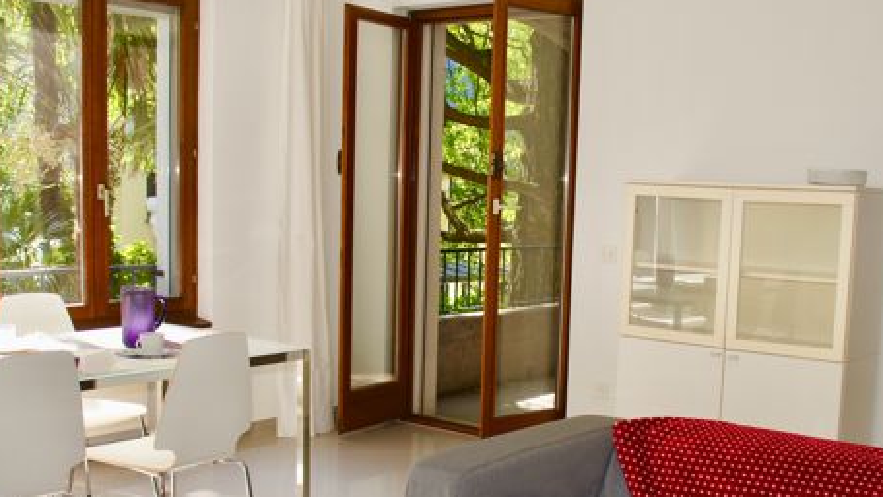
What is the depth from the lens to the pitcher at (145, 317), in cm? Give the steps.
Edge pixels: (137, 286), (137, 347)
True size across the view ≈ 22.5 cm
Apparent size = 347 - 286 = 61 px
Focal length ≈ 1020 px
Depth = focal length · true size / apparent size = 1020 · 22.5 / 61 = 376.2 cm
